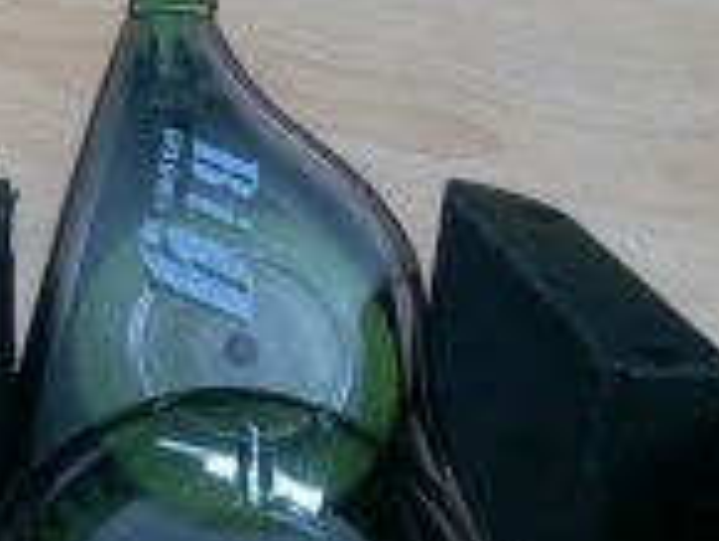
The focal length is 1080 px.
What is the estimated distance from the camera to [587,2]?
0.230 m

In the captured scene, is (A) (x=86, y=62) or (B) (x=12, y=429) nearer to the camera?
(B) (x=12, y=429)

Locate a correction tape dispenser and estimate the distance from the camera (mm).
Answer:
(220,449), 90 mm

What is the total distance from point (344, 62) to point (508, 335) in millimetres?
128

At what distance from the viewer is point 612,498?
8.0 centimetres

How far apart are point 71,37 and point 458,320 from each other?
0.129 m

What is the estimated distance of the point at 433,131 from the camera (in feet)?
0.672

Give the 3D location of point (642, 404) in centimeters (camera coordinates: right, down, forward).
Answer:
(1.8, 0.9, 7.8)

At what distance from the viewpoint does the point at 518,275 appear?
0.294 feet

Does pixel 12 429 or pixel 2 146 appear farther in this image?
pixel 2 146

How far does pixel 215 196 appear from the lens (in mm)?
104

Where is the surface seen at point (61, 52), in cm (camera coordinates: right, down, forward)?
(-5.6, -4.2, 19.8)

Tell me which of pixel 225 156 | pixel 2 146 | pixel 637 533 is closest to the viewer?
pixel 637 533

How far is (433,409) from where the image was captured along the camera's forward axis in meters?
0.102

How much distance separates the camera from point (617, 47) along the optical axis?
0.737ft

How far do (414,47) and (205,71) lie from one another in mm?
105

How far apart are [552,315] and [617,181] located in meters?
0.127

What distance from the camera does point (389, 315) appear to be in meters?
0.102
